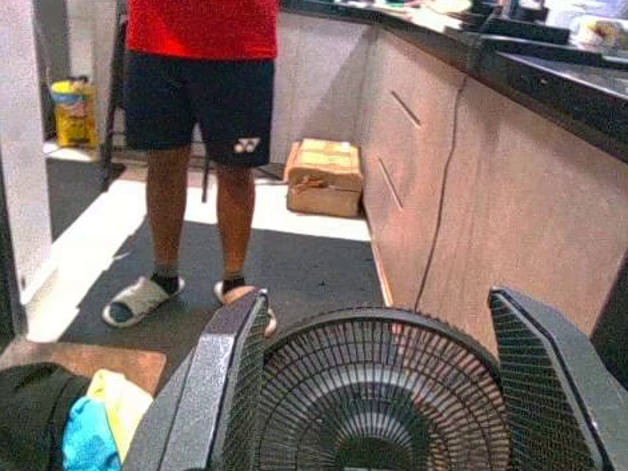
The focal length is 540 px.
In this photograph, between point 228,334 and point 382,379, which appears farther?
point 382,379

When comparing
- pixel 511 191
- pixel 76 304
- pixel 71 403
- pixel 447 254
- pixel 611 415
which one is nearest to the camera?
pixel 611 415

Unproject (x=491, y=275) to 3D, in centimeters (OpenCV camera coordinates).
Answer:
(30.4, 6.9, 92.5)

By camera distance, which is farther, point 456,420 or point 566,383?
point 456,420

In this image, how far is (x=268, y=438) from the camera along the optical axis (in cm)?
57.6

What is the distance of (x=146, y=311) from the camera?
1.44 meters

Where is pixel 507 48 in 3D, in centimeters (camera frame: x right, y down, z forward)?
(34.5, -33.3, 95.6)

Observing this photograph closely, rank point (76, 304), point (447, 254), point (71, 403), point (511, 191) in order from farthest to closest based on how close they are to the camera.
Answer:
point (76, 304), point (447, 254), point (511, 191), point (71, 403)

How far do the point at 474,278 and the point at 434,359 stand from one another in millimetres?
489

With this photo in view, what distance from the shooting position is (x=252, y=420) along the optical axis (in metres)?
0.09

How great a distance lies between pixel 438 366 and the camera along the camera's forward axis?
0.55 metres

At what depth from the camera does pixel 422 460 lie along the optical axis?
1.865 feet

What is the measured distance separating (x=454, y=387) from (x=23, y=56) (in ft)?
3.75

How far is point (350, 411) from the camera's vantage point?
0.57m

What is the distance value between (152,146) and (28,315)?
519 millimetres

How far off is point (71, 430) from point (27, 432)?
0.04m

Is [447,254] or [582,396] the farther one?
[447,254]

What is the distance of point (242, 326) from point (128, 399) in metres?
0.47

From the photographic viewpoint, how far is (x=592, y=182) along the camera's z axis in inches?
25.22

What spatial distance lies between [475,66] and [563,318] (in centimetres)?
103.2

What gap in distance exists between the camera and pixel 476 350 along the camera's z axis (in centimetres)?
53.1

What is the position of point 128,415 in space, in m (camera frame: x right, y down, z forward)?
(-0.171, 0.166, 0.499)

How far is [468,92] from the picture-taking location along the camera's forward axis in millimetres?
1109
